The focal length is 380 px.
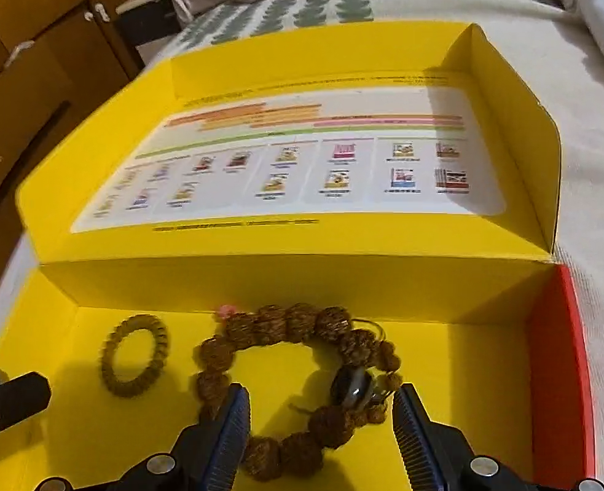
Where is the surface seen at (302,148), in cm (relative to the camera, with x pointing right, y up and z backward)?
(0.0, 6.3, -24.2)

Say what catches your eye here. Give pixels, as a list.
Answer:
- bead bracelet (294, 390)

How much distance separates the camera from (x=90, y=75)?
3.816ft

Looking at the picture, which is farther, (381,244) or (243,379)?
(243,379)

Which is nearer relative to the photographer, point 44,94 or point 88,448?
point 88,448

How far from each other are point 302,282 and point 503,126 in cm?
16.3

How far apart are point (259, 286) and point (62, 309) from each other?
0.177m

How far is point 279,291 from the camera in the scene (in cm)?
19.5

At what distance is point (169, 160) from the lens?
27.9 centimetres

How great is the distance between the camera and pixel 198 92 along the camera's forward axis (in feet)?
1.283

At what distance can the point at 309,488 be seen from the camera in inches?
5.74

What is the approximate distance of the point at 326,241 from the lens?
17.4cm

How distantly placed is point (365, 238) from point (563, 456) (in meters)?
0.126

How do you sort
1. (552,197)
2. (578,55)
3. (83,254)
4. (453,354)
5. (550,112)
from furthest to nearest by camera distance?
(578,55), (550,112), (83,254), (453,354), (552,197)

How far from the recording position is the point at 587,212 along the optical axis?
200 millimetres

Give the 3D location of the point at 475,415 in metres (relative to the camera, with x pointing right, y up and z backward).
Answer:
(0.081, -0.077, -0.151)

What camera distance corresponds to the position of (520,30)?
1.235 feet

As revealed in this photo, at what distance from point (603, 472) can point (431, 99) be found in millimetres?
272
